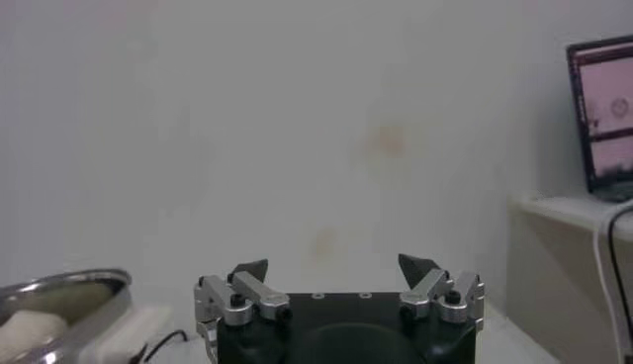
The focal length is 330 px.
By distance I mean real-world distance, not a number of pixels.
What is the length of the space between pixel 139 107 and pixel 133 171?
118 mm

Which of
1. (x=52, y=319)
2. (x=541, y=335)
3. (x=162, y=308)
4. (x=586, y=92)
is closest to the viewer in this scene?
(x=162, y=308)

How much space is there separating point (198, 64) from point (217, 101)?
7.1cm

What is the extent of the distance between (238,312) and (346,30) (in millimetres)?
571

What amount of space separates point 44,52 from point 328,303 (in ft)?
2.286

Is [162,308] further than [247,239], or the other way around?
[247,239]

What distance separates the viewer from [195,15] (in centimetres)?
57.1

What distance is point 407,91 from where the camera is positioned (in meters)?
0.611

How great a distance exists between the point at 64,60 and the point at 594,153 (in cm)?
95.1

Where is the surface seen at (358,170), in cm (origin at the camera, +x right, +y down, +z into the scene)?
(7.5, -3.3, 62.1)

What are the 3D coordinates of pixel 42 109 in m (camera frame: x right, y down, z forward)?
(-0.494, -0.141, 0.575)

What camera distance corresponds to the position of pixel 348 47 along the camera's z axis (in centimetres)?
59.5

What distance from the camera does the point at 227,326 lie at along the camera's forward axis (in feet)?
0.467

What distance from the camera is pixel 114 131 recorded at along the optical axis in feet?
1.921

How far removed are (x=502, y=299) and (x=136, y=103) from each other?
812 millimetres

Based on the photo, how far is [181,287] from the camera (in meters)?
0.627

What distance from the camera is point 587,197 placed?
23.48 inches

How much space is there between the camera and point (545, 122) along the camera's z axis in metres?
0.636

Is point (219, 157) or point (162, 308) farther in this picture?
point (219, 157)

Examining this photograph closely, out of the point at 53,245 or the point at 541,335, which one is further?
the point at 541,335

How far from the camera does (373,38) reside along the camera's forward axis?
596mm

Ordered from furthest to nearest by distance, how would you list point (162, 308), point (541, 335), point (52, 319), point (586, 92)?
point (541, 335), point (586, 92), point (52, 319), point (162, 308)

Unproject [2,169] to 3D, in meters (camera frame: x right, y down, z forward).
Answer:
(-0.580, -0.034, 0.591)
